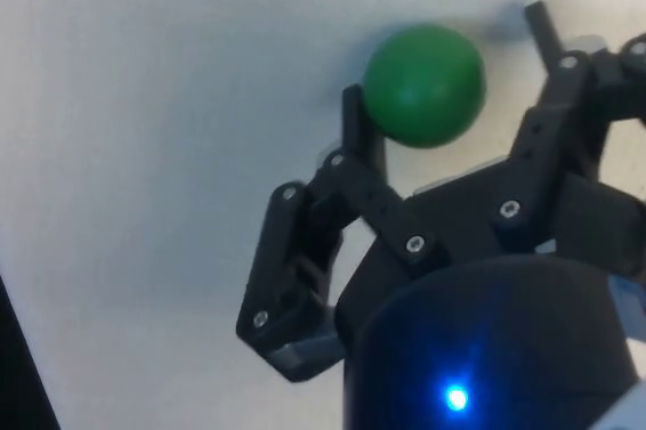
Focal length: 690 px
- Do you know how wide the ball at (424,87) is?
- About 4.1 cm.
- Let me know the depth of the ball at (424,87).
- Roughly 22.0 cm.
